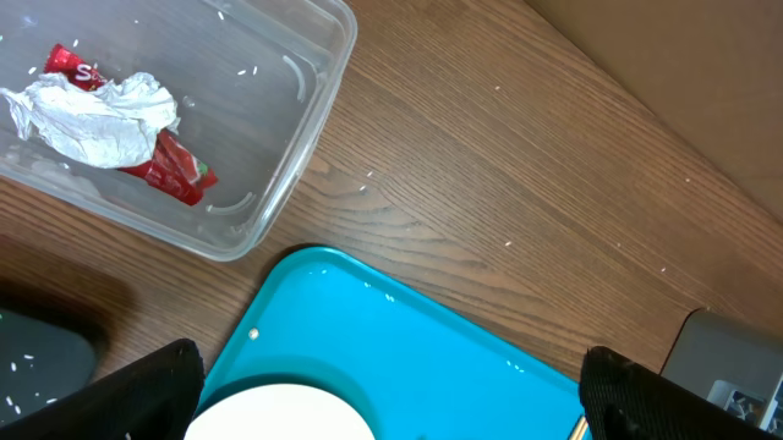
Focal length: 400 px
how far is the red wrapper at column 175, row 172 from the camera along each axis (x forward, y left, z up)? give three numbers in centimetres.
(29.7, 16.3, 3.6)

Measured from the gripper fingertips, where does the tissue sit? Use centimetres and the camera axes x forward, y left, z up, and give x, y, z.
(16.8, 19.4, 9.9)

